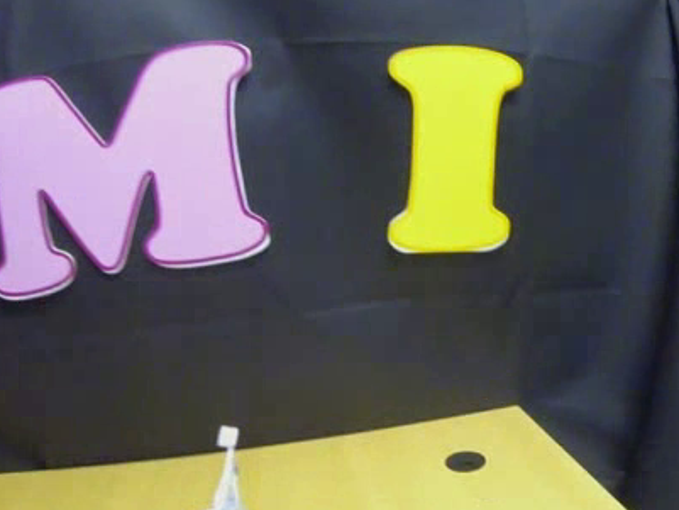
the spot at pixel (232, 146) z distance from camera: 647 mm
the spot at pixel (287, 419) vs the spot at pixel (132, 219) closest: the spot at pixel (132, 219)
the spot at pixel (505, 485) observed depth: 592 mm
